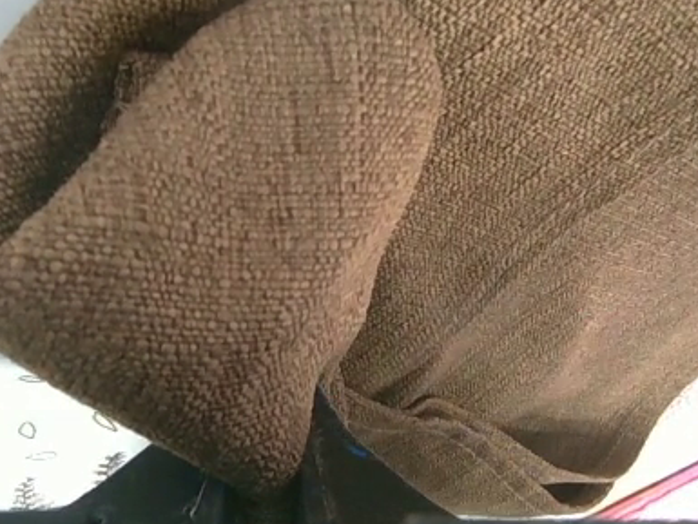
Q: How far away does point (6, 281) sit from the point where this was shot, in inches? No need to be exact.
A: In camera coordinates, point (6, 281) has a depth of 3 inches.
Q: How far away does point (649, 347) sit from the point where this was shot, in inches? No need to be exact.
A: In camera coordinates, point (649, 347) has a depth of 9 inches.
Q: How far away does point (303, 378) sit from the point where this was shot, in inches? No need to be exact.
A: In camera coordinates, point (303, 378) has a depth of 4 inches.
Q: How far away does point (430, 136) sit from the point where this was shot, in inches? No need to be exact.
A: In camera coordinates, point (430, 136) has a depth of 4 inches.
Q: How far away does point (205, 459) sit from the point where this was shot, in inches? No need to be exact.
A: In camera coordinates, point (205, 459) has a depth of 3 inches.
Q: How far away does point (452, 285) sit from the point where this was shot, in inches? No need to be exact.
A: In camera coordinates, point (452, 285) has a depth of 6 inches.
